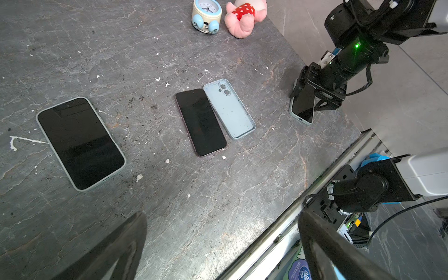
<question>From the camera's view, which way, right or left, would the phone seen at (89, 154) need to slide to meet the gripper?</question>
<answer>right</answer>
<question>If the image were mistakenly rotated 180 degrees, which side of centre would the phone land on, right or left?</question>
<answer>right</answer>
